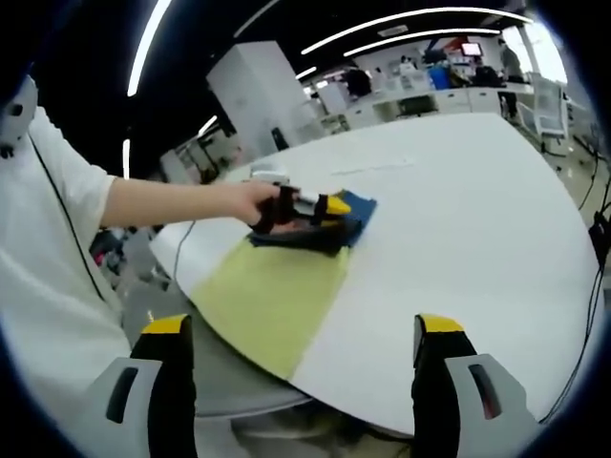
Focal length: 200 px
Q1. whats closer to the camera point (219,149) or point (450,101)
Tell me briefly.
A1. It looks like point (450,101) is nearer.

Q2. Along the camera's viewing axis, how much farther is point (326,110) than point (344,197)? Tell me briefly.
A2. 196.7cm, approximately.

Q3. Which is closest to the camera between point (218,223) and point (303,291)? Tell me briefly.
A3. Point (303,291) is closer to the camera.

Q4. Estimate the camera's range to point (235,345). Tell me briefly.
A4. It's 28.9cm away.

Q5. How far apart are point (344,197) and point (303,291) in real space, point to point? Tell me briefly.
A5. The distance is about 27.6cm.

